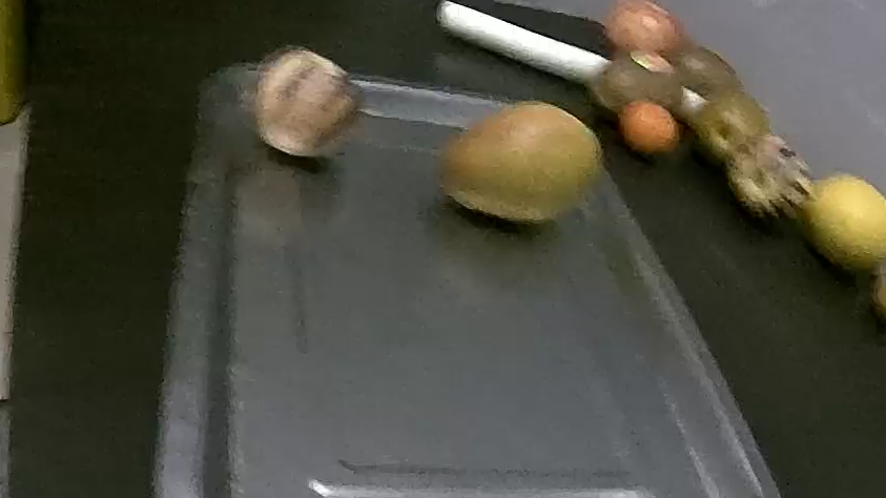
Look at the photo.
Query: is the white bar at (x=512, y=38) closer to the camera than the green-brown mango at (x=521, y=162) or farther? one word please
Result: Farther
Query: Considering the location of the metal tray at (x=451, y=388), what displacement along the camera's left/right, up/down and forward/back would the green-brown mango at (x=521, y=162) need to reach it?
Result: Left: 3.5 cm / down: 9.4 cm / back: 5.0 cm
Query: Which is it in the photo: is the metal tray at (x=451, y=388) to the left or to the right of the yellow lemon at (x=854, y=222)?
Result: Left
